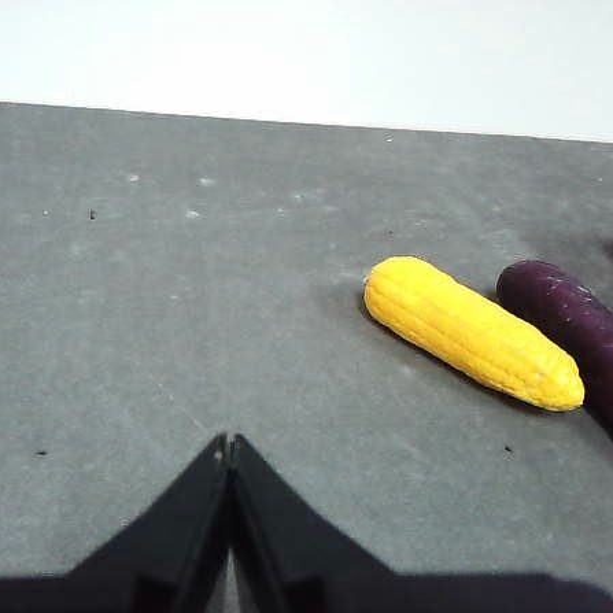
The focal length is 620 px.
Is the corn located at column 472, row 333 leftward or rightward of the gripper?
That's right.
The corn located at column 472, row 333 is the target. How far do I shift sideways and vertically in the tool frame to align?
Shift 12.9 centimetres to the right and 4.6 centimetres down.
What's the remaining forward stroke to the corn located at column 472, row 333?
Around 19.5 centimetres to go.
